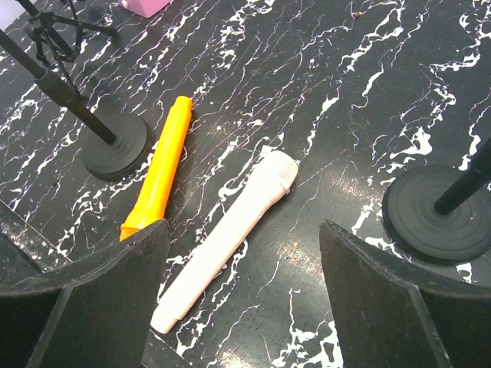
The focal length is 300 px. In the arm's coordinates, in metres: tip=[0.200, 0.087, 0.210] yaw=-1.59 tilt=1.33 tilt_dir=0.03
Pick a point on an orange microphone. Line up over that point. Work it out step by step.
Orange microphone: at (149, 210)
Spot straight below the gripper: (280, 285)
Error right in the image ~ -0.145 m
Error up in the image ~ 0.081 m
Image right, in the arm's axes = (cos(yaw), sin(yaw)) = (cos(-1.59), sin(-1.59)) = (-0.019, -1.000)
Image up, in the arm's axes = (-sin(yaw), cos(yaw)) = (1.000, -0.019)
Move = error right * image right + error up * image up = -0.145 * (-0.019, -1.000) + 0.081 * (1.000, -0.019) = (0.084, 0.143) m
New position = tip + move = (0.200, 0.087) + (0.084, 0.143) = (0.284, 0.230) m
Distance to move = sqrt(0.084**2 + 0.143**2) = 0.166 m
Lined up before the move (within 0.02 m)? 0.166 >= 0.02, so no
